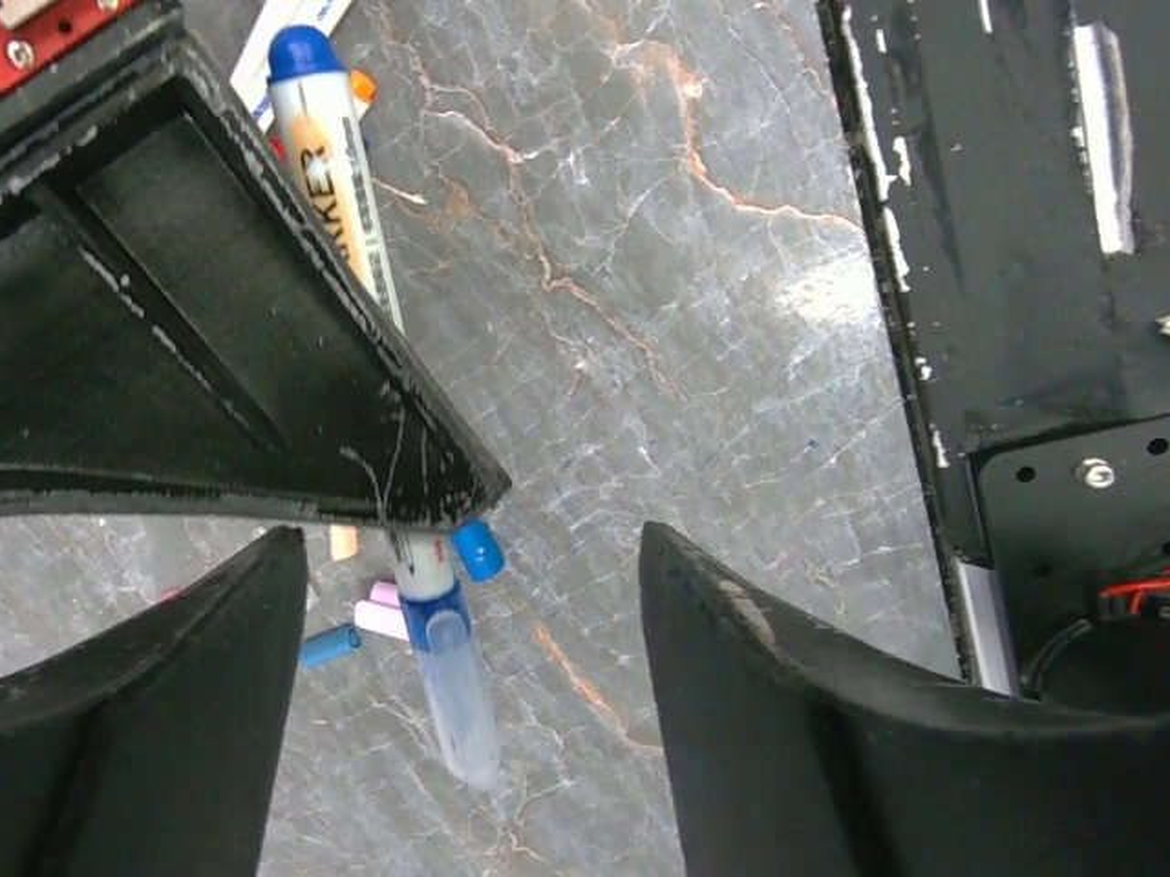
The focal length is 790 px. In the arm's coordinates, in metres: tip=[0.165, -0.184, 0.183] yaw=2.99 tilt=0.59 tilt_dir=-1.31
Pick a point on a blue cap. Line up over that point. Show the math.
Blue cap: at (304, 55)
Going straight down, the gripper lands at: (469, 539)
Gap right in the picture ≈ -0.019 m
Gap up in the picture ≈ 0.082 m
Picture right, in the arm's axes = (cos(yaw), sin(yaw)) = (cos(2.99), sin(2.99)) = (-0.989, 0.151)
Picture up, in the arm's axes = (-sin(yaw), cos(yaw)) = (-0.151, -0.989)
Move = gap right × picture right + gap up × picture up = -0.019 × (-0.989, 0.151) + 0.082 × (-0.151, -0.989) = (0.006, -0.084) m
Target = tip + move = (0.165, -0.184) + (0.006, -0.084) = (0.171, -0.268) m
Distance to move = √(0.006² + (-0.084)²) = 0.084 m
Lined up already (within 0.02 m)? 0.084 ≥ 0.02, so no
